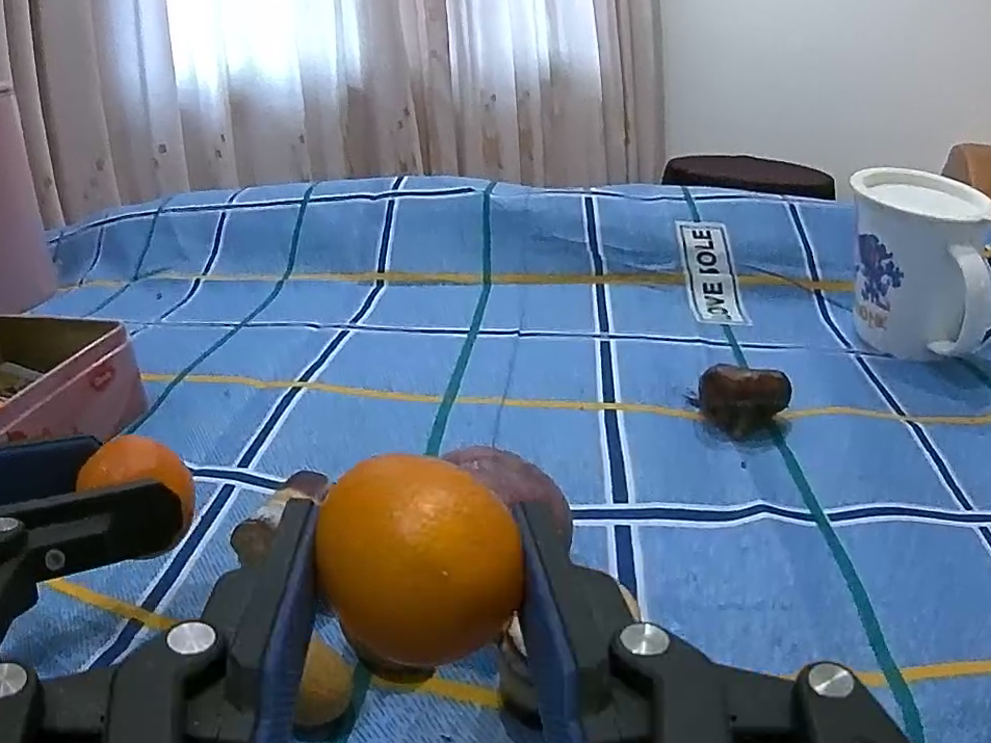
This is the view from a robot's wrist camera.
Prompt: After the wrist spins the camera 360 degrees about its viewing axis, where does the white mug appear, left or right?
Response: right

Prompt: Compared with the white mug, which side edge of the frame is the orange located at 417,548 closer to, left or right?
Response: left

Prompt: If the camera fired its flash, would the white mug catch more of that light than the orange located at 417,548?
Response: no

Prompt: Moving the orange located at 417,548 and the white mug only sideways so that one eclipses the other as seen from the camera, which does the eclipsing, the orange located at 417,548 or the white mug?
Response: the orange

